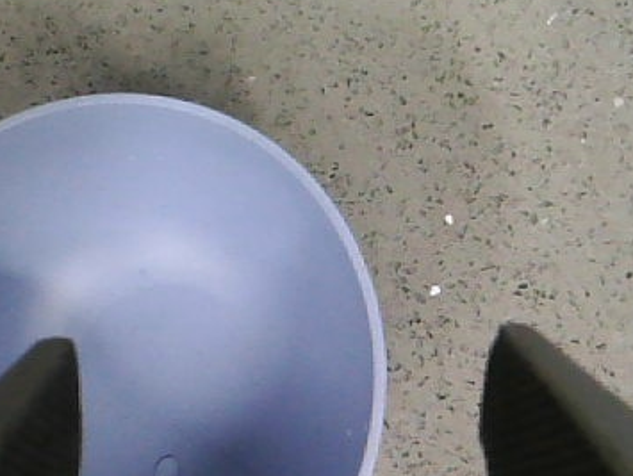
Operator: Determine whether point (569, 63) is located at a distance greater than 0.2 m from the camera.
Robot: yep
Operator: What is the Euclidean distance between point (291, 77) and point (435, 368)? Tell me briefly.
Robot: Somewhere around 0.116 m.
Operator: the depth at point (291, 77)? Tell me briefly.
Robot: Somewhere near 0.321 m.
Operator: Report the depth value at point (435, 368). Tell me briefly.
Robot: Roughly 0.292 m from the viewpoint.
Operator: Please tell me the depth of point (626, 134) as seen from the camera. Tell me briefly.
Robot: Depth: 0.304 m.
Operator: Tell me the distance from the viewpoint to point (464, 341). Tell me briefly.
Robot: Looks like 0.294 m.
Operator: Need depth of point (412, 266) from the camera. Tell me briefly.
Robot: 0.300 m from the camera.
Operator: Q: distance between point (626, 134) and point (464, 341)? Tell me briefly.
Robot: About 0.091 m.
